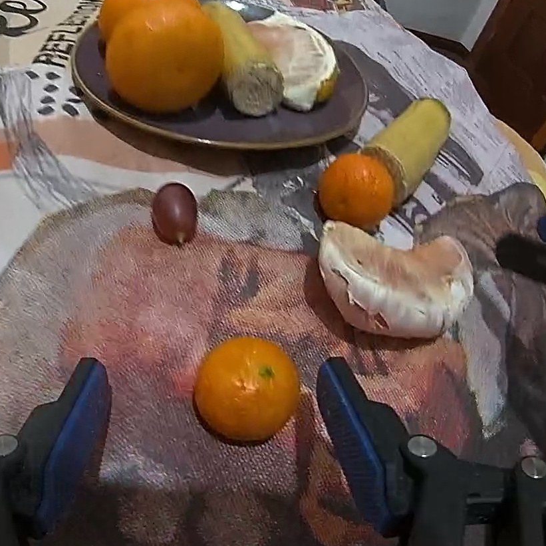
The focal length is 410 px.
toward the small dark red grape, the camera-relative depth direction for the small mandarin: farther
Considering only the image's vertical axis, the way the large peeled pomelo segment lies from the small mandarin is up.
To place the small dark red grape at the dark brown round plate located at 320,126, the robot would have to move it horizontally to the right in the image.
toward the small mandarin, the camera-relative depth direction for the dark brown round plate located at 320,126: closer
